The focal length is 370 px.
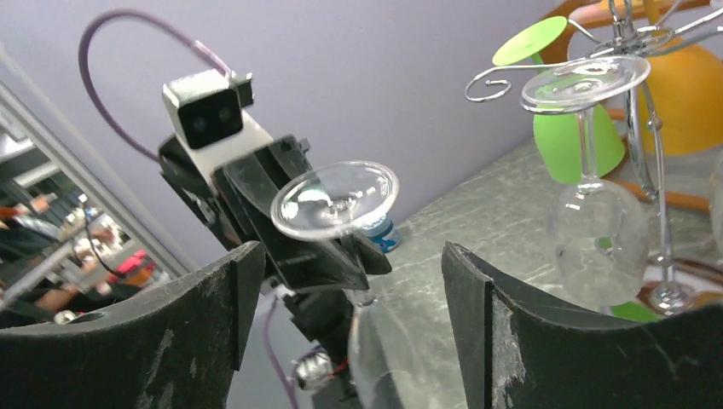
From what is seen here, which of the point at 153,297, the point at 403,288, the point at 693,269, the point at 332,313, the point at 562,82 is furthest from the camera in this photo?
the point at 403,288

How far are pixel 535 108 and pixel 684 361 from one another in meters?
0.224

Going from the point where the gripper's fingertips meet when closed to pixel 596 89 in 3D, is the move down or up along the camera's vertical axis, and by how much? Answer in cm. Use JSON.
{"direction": "up", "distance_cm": 8.7}

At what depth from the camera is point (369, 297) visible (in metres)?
0.224

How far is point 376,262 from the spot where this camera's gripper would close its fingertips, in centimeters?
7.3

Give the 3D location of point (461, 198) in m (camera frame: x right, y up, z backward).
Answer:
(0.210, 0.009, -0.830)

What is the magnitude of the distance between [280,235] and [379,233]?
0.549 m

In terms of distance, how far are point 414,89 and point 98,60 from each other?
2.023 ft

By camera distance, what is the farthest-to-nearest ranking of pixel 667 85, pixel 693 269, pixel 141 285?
pixel 141 285 → pixel 693 269 → pixel 667 85

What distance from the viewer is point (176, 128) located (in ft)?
0.808

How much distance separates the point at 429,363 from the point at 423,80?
57.3 centimetres

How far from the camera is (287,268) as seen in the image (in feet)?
0.825

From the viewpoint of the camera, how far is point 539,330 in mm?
64

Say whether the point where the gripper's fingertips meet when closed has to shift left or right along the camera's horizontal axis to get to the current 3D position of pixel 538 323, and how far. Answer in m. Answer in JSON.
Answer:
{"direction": "right", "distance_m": 0.036}

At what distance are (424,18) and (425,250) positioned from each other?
48.3 cm

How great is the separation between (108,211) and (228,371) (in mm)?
750

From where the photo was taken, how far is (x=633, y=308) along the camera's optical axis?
42.6 cm

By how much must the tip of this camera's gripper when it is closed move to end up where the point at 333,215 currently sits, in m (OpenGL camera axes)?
(-0.011, 0.013, -0.035)

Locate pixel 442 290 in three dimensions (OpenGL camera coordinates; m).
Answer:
(0.127, -0.151, -0.631)

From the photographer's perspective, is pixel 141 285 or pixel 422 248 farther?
pixel 141 285

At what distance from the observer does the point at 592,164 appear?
0.257 m

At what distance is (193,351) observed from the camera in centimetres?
8.7

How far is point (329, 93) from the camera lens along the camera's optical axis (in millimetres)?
770

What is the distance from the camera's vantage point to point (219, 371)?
102 mm

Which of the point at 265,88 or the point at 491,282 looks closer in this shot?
the point at 491,282

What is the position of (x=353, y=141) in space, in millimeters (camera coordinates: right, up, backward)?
(-33, 136, -814)

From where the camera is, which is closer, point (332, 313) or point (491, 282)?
point (491, 282)
